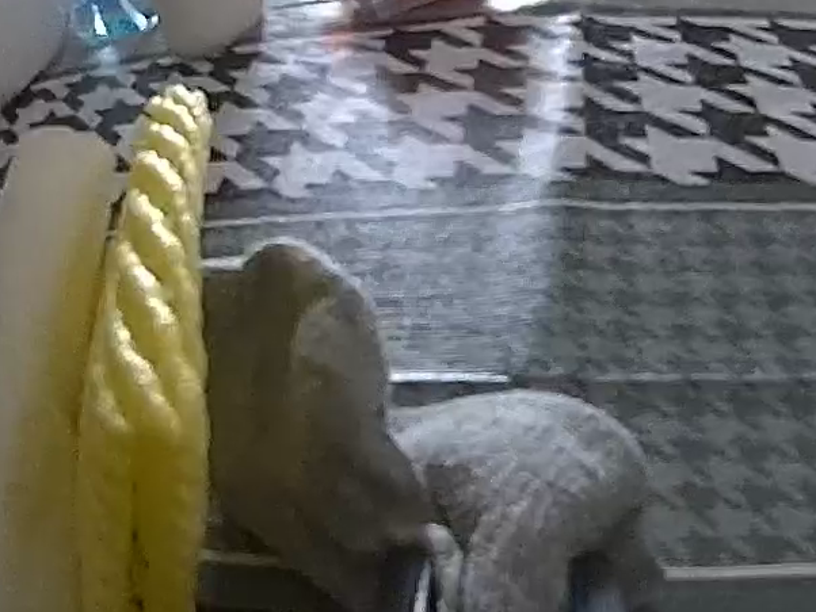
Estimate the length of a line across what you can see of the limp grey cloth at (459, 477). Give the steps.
Real size ~ 5.1 cm
Edges: (308, 575), (577, 402)
Size in pixels = sqrt((577 - 308)**2 + (575 - 402)**2) = 320 px
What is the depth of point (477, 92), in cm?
25.5
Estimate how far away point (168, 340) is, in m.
0.100
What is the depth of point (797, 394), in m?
0.158
